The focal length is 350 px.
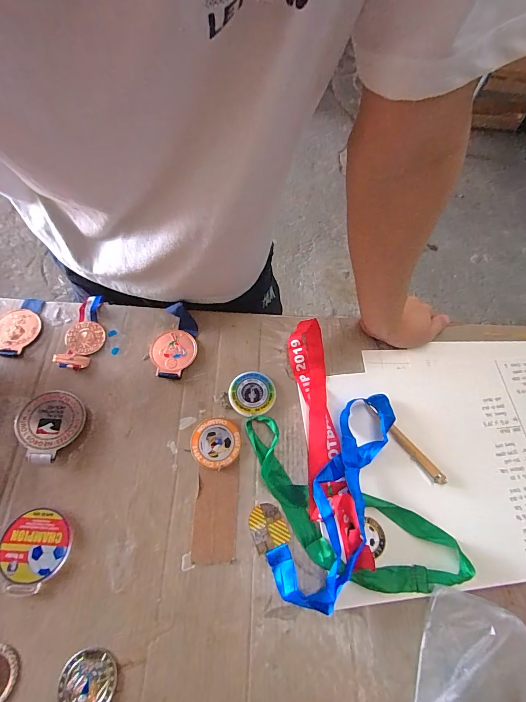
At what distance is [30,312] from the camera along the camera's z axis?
1.626 ft

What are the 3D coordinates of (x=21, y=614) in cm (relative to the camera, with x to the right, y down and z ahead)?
(-24.5, 26.7, 35.5)

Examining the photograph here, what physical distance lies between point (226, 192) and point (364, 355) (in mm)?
307

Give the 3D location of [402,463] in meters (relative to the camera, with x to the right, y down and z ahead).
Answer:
(0.172, 0.138, 0.432)

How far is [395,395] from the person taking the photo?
0.468 m

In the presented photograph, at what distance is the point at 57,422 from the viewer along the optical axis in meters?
0.428

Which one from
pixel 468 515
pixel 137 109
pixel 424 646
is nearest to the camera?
pixel 137 109

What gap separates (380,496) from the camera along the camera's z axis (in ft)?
1.358

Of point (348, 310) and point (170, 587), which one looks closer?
point (170, 587)

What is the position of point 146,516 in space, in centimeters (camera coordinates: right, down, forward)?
(-13.4, 19.0, 40.4)

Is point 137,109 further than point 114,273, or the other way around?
point 114,273

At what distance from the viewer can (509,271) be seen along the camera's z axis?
1578mm

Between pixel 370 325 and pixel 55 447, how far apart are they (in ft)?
1.377

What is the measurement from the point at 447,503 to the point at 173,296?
1.409 feet

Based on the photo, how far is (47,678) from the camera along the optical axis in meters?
0.333

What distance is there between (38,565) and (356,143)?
1.653ft

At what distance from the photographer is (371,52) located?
8.06 inches

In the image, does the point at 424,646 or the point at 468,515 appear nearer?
the point at 424,646

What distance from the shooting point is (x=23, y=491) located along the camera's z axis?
408mm

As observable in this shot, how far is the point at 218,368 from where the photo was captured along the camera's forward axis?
1.570 ft

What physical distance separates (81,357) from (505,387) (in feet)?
1.910

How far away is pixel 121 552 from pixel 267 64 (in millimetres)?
458

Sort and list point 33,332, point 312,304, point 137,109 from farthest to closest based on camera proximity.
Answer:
point 312,304 → point 33,332 → point 137,109
